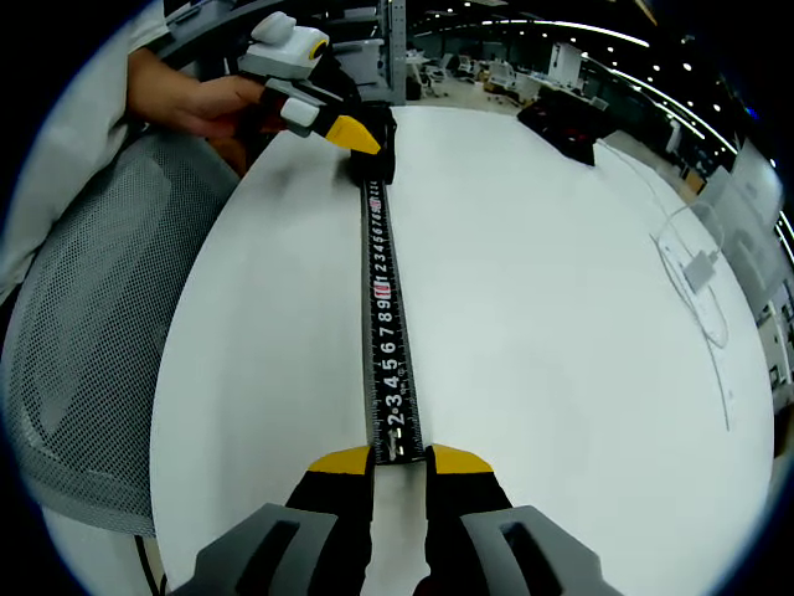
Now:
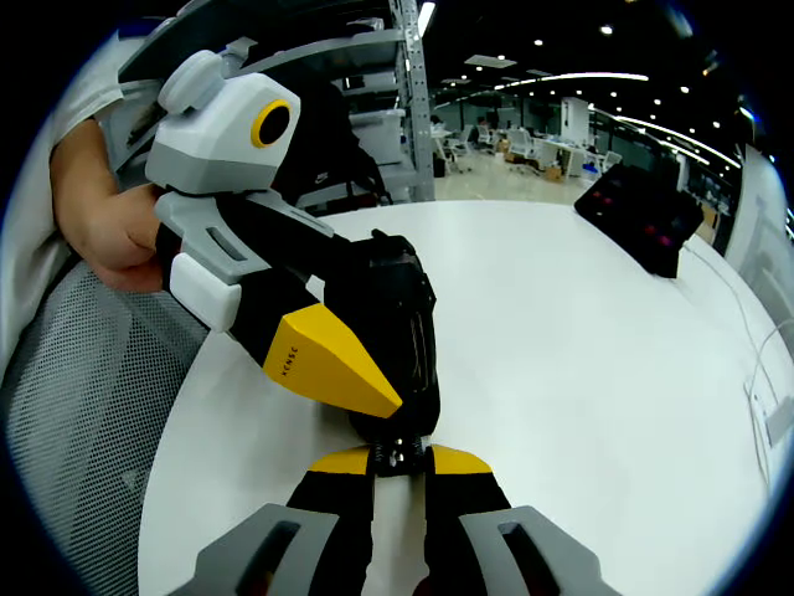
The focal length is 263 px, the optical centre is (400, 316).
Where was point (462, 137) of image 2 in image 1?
[440, 64]
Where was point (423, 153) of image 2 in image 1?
[398, 75]
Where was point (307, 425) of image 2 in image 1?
[326, 192]
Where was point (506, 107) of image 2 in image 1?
[493, 41]
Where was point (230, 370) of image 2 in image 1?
[268, 187]
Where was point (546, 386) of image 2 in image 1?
[462, 179]
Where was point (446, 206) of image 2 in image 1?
[412, 110]
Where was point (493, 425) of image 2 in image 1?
[429, 187]
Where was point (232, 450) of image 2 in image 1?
[276, 212]
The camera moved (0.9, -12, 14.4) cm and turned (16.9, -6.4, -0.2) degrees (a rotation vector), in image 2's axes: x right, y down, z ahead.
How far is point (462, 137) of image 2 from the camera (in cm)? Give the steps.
Match in image 1: (440, 64)
Lens distortion: too large to triangulate
Depth ≈ 404.6 cm
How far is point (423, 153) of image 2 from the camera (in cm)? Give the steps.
Match in image 1: (398, 75)
Lens distortion: too large to triangulate
Depth ≈ 70.9 cm
